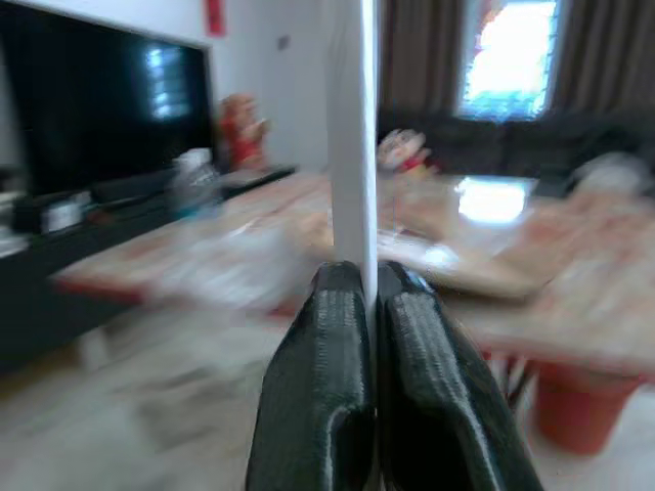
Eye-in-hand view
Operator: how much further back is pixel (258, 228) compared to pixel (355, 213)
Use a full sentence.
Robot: With pixel (355, 213) set to zero depth, pixel (258, 228) sits at 66.0 cm.
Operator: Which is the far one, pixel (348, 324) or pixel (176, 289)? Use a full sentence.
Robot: Checking pixel (348, 324) against pixel (176, 289), the farther from the camera turns out to be pixel (176, 289).
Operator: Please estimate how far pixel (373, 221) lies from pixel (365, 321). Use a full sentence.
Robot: The estimated distance from pixel (365, 321) to pixel (373, 221) is 2.0 cm.
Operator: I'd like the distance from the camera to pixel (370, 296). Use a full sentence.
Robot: Pixel (370, 296) sits 7.9 cm from the camera.
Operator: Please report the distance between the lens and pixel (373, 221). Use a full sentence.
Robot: The depth of pixel (373, 221) is 8.4 cm.
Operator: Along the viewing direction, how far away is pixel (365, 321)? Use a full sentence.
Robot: The camera sees pixel (365, 321) at a depth of 7.6 cm.
